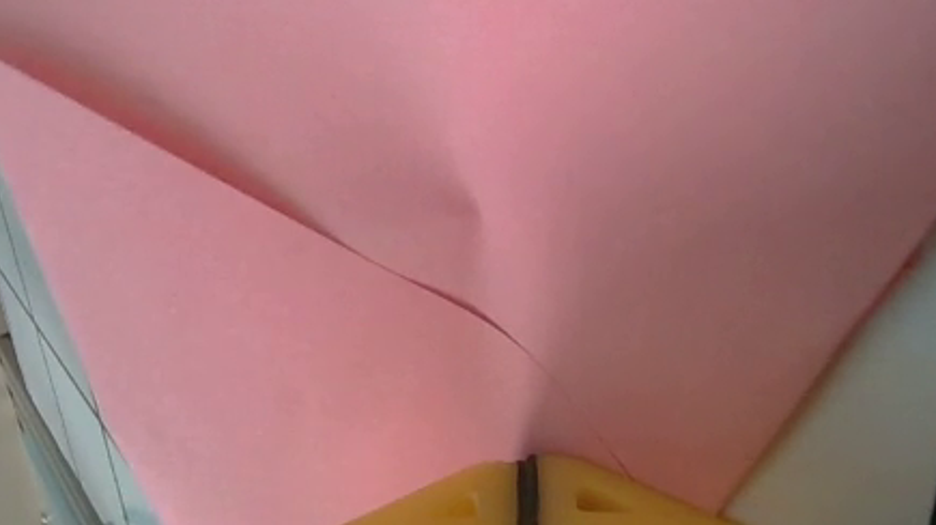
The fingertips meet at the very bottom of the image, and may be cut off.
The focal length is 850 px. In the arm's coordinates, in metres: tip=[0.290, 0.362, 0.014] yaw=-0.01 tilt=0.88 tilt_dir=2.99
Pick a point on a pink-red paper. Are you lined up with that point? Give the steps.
Pink-red paper: pixel (480, 57)
Going straight down, the gripper lands at: (554, 493)
Offset right in the image ≈ -0.010 m
Offset up in the image ≈ 0.048 m
Image right, in the arm's axes = (cos(yaw), sin(yaw)) = (cos(-0.01), sin(-0.01)) = (1.000, -0.010)
Image up, in the arm's axes = (-sin(yaw), cos(yaw)) = (0.010, 1.000)
Move = offset right × image right + offset up × image up = -0.010 × (1.000, -0.010) + 0.048 × (0.010, 1.000) = (-0.010, 0.048) m
New position = tip + move = (0.290, 0.362) + (-0.010, 0.048) = (0.280, 0.410) m
Distance to move = √((-0.010)² + 0.048²) = 0.049 m
Lined up (within 0.02 m)? 0.049 ≥ 0.02, so no
